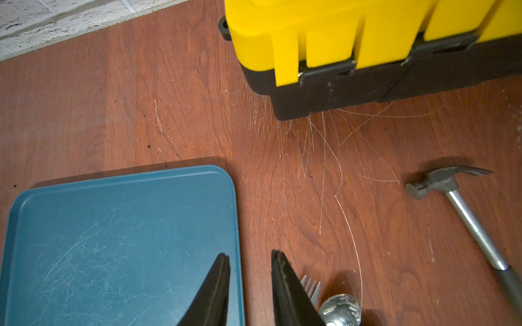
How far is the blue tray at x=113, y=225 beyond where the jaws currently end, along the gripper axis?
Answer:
Approx. 12.7cm
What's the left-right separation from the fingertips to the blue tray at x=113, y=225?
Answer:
Left by 19.8cm
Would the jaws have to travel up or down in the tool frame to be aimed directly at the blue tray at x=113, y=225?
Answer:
Down
